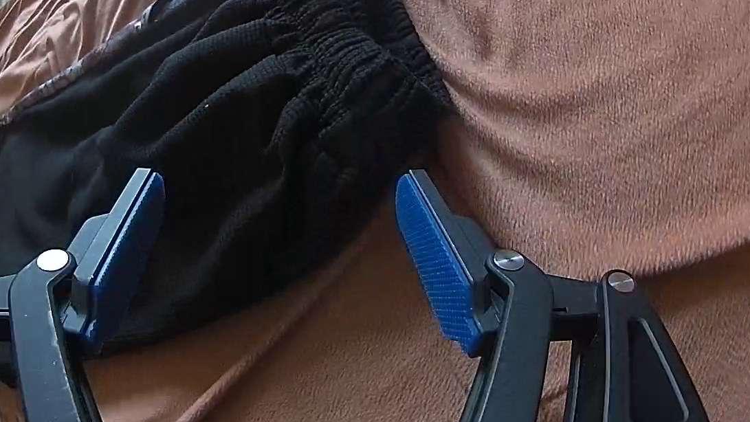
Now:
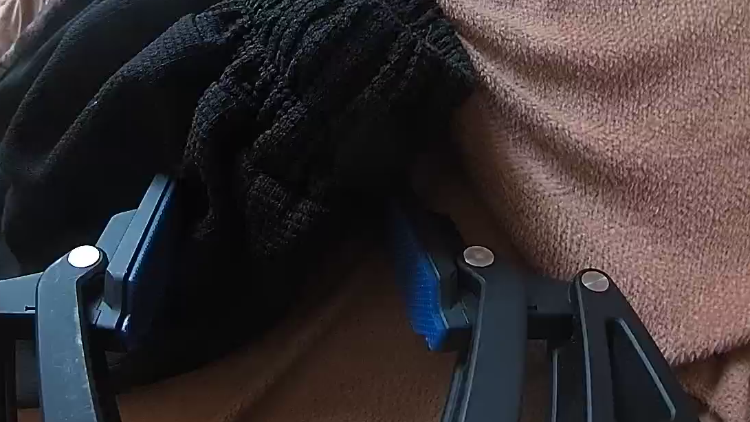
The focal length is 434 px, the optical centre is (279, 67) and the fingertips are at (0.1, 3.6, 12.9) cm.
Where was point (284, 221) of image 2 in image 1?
[336, 180]
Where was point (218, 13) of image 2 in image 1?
[293, 56]
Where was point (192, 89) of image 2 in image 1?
[277, 103]
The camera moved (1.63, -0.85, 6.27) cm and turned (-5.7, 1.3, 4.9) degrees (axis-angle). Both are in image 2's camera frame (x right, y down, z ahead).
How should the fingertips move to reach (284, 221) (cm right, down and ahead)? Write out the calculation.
Same point in image 1: (336, 180)
Lens distortion: small
Corrected for the turn = (336, 180) rotated by (5.7, -1.3, -4.9) degrees = (332, 130)
Disparity in y = 130 - 221 = -91 px
Pixels from centre = 130 - 67 = 63 px
Depth = (focal length * move down - pixels from centre * move ahead) / disparity = (434 * (-0.85) - 63 * 6.27) / (-91) = (-368.9 - 395.01) / (-91) = -763.91 / (-91) = 8.4 cm
Right of the camera = (x - centre x) * depth / focal length = (284 - 279) * 8.4 / 434 = 0.1 cm
Down from the camera = (y - centre y) * depth / focal length = (221 - 67) * 8.4 / 434 = 3.0 cm
Offset = (right, down, depth) - fingertips = (0.1, 3.0, 8.4) - (0.1, 3.6, 12.9) = (0.0, -0.6, -4.5) cm
Between the fingers? maybe
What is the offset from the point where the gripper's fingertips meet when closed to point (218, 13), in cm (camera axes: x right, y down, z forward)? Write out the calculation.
Same point in image 1: (293, 56)
Lens distortion: small
Corrected for the turn = (293, 56) rotated by (5.7, -1.3, -4.9) degrees = (280, 12)
Disparity in x = 280 - 218 = 62 px
Pixels from centre = 280 - 279 = 1 px
Depth = (focal length * move right - pixels from centre * move ahead) / disparity = (434 * 1.63 - 1 * 6.27) / 62 = (707.42 - 6.27) / 62 = 701.15 / 62 = 11.3 cm
Right of the camera = (x - centre x) * depth / focal length = (218 - 279) * 11.3 / 434 = -1.6 cm
Down from the camera = (y - centre y) * depth / focal length = (13 - 67) * 11.3 / 434 = -1.4 cm
Offset = (right, down, depth) - fingertips = (-1.6, -1.4, 11.3) - (0.1, 3.6, 12.9) = (-1.7, -5.0, -1.6) cm
Between the fingers? no
